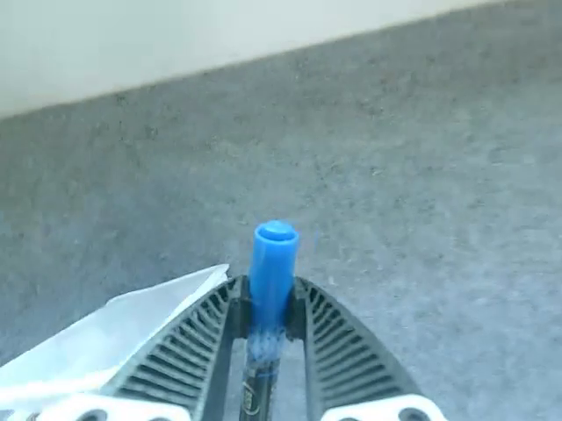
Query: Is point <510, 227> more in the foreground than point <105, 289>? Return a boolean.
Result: true
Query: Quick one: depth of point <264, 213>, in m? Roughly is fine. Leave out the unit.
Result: 0.38
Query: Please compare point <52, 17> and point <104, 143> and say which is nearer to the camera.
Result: point <52, 17>
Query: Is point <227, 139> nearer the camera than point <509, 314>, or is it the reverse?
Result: point <509, 314>
